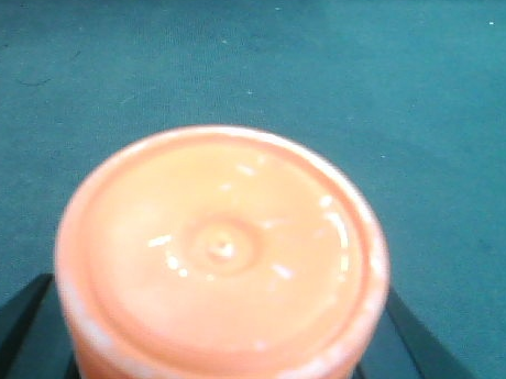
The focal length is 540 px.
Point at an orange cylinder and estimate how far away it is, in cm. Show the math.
Position in the image: (221, 262)
Edge pixels: (57, 283), (387, 283)
Span in pixels = 387 - 57 = 330 px
Physical span: about 5.0 cm
Distance from the camera = focal length * physical span / span in pixels = 540 * 5.0 / 330 = 8.2 cm
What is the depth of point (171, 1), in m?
0.795
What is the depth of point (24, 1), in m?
0.783
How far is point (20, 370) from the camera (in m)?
0.085
